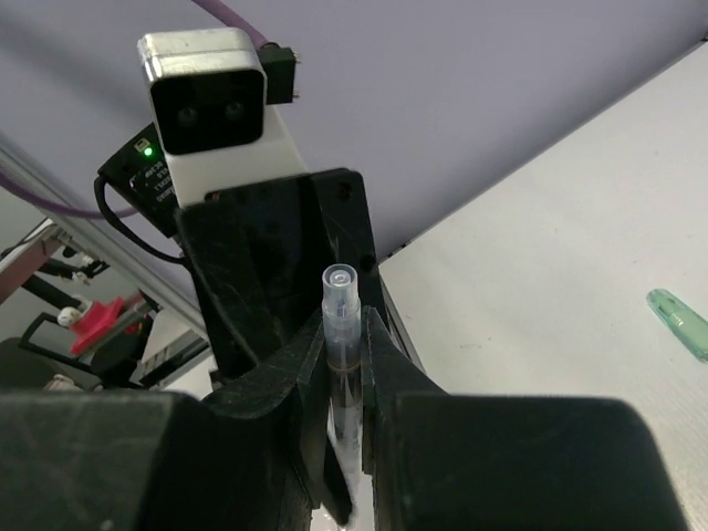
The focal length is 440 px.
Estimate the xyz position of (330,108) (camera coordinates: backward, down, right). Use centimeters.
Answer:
(-67.2, -23.8, -5.2)

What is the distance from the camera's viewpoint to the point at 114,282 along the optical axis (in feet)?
4.175

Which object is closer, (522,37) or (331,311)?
(331,311)

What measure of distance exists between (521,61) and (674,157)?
0.280 m

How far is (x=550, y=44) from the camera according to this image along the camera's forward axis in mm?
695

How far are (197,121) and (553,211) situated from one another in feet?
1.823

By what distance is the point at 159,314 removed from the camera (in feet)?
3.856

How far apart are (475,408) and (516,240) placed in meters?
0.618

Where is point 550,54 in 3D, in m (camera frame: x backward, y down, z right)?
(-0.704, -0.340, 0.305)

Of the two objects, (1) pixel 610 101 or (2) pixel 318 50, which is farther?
(1) pixel 610 101

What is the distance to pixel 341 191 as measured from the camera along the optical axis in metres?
0.182

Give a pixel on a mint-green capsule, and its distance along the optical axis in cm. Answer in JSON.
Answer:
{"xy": [677, 322], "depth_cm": 40.2}

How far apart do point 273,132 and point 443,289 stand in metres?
0.477

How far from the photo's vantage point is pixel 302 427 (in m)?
0.084

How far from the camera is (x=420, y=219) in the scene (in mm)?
804

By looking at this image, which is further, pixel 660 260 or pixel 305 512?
pixel 660 260

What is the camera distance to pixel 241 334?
157 millimetres

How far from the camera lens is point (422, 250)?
724 millimetres

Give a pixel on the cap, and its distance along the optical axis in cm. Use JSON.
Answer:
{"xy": [341, 291], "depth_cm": 11.2}
